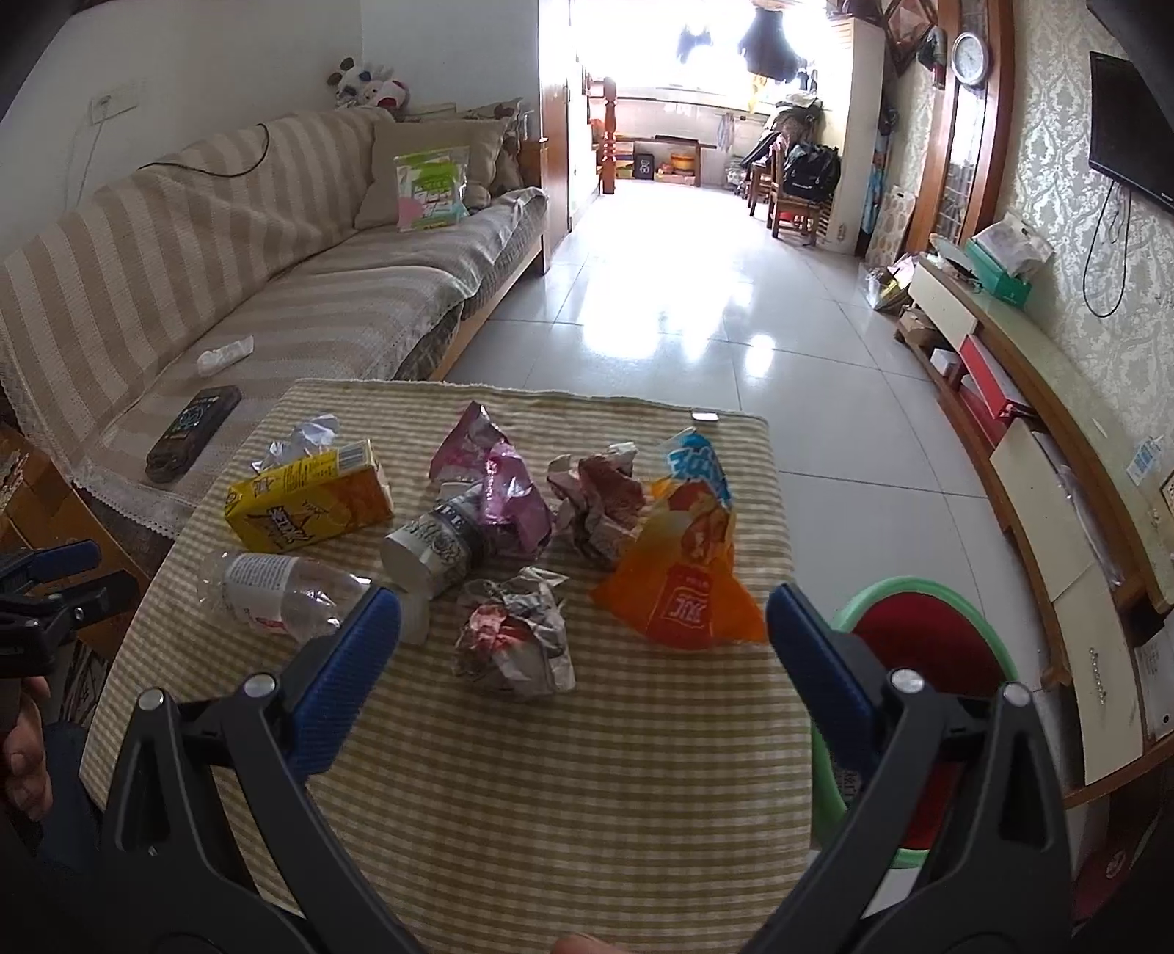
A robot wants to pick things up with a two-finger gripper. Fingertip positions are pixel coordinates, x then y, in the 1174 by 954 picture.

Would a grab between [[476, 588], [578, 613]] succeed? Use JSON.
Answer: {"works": true}

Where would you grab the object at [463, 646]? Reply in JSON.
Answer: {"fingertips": [[435, 664], [583, 627]]}

